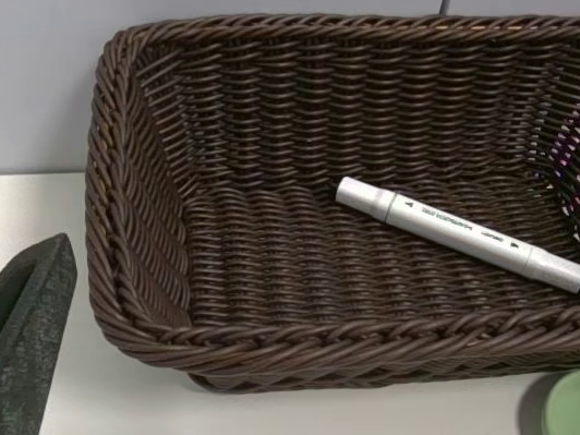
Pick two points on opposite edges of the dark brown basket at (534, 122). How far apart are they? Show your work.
True size ~ 18.8 cm
Edges: (436, 17), (450, 377)
Size in the image = sqrt((450 - 436)**2 + (377 - 17)**2) = 360 px
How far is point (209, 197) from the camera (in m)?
0.411
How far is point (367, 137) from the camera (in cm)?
40.8
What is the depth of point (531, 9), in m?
0.375
